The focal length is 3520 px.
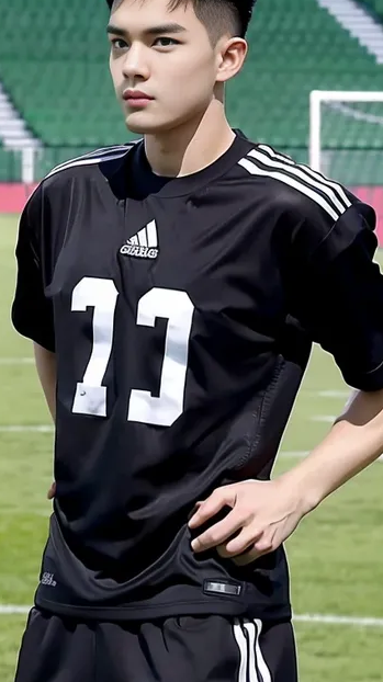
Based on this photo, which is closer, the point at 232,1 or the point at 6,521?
the point at 232,1

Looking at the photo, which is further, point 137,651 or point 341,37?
point 341,37

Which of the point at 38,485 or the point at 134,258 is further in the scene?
the point at 38,485

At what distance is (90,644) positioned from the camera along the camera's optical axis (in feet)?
17.3

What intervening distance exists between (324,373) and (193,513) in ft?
64.2

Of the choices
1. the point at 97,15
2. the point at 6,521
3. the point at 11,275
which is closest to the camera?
the point at 6,521

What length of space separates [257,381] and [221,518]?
0.25 meters

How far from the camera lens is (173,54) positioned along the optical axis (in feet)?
17.2

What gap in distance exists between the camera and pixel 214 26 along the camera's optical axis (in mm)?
5350

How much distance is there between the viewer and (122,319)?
5314 mm

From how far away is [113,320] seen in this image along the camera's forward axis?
5325 millimetres

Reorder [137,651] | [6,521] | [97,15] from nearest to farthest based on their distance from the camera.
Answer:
[137,651] < [6,521] < [97,15]

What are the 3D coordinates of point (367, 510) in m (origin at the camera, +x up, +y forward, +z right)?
(-0.75, 15.65, 0.78)

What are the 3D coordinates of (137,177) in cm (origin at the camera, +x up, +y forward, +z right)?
(26, 555, -8)

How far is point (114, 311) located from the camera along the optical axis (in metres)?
5.33

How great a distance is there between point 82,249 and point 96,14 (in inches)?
2696

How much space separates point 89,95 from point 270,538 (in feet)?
210

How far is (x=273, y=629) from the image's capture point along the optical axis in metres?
5.41

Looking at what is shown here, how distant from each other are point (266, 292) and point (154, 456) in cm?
31

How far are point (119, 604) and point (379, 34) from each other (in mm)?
70114

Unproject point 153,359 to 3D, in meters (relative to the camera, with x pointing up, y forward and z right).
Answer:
(-0.03, 5.27, -0.06)

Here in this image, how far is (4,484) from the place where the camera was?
1660cm

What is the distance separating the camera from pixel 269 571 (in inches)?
213
